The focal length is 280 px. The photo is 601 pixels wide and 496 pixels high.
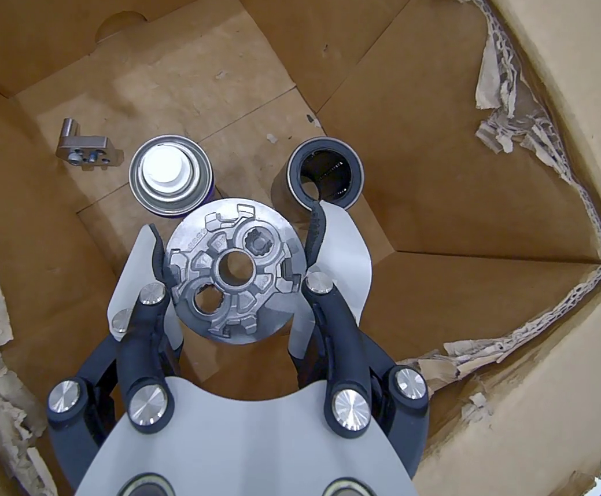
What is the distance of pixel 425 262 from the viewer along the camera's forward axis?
21.7 cm

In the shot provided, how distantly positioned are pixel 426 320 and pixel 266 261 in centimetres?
10.1

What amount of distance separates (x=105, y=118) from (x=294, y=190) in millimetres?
172

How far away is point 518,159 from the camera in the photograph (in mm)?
125

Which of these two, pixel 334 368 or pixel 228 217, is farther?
pixel 228 217

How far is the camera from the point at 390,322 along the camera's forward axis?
0.565 feet

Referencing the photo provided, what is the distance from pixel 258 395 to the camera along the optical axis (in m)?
0.18

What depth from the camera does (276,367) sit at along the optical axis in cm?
19.6

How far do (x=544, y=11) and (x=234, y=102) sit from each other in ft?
0.67

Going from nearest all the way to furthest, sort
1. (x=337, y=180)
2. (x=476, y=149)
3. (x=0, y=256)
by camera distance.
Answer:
(x=0, y=256), (x=476, y=149), (x=337, y=180)

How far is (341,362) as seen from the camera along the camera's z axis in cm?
7.1

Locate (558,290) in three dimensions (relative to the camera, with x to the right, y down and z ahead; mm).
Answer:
(108, 18, 124)

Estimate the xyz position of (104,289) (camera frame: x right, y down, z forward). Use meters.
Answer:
(-0.136, 0.030, 0.179)

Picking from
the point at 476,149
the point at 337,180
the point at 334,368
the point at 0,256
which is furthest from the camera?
the point at 337,180

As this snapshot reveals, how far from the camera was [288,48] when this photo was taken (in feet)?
0.69

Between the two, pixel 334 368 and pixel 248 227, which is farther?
pixel 248 227

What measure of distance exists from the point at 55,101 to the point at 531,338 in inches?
13.09

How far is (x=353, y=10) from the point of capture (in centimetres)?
14.2

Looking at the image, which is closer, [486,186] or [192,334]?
[486,186]

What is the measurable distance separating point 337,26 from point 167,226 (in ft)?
0.63

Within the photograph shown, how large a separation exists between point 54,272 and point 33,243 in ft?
0.06

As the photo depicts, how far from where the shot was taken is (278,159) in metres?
0.24

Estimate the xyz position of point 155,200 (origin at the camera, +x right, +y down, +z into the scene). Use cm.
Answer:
(-7.1, -2.2, 12.6)
